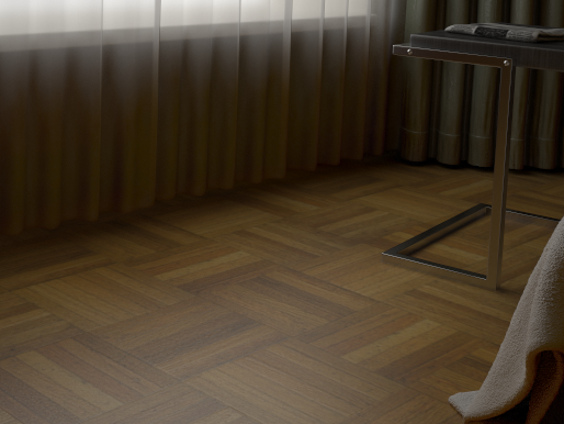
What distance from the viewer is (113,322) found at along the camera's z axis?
1.86 meters

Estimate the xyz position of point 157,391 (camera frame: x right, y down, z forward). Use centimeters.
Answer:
(-20, 28, 161)

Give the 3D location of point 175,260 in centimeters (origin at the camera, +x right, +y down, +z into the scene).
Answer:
(-24, 10, 219)

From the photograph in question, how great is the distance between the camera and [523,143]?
304 centimetres

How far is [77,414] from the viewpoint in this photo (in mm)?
1527

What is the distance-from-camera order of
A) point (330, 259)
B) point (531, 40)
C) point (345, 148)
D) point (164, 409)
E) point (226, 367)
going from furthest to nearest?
point (345, 148), point (330, 259), point (531, 40), point (226, 367), point (164, 409)

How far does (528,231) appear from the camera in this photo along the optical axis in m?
2.50

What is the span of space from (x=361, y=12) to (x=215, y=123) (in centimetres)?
63

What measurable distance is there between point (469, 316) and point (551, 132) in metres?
1.28

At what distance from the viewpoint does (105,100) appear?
232cm

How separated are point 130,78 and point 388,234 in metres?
0.74

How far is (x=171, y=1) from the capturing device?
2.37 metres

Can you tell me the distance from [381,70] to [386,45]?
0.27ft

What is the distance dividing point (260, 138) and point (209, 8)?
42 centimetres

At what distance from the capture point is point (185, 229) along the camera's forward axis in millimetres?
2410

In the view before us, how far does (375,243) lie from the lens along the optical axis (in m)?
2.36

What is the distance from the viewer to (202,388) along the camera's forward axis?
1.62m

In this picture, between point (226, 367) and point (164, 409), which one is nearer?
point (164, 409)

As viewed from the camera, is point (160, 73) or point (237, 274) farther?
point (160, 73)

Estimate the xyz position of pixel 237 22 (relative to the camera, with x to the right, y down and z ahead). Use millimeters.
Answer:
(-117, -493, 2502)

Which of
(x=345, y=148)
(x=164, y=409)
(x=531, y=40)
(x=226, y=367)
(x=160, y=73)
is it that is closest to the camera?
(x=164, y=409)

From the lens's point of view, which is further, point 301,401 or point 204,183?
point 204,183

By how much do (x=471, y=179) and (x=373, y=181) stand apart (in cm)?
32
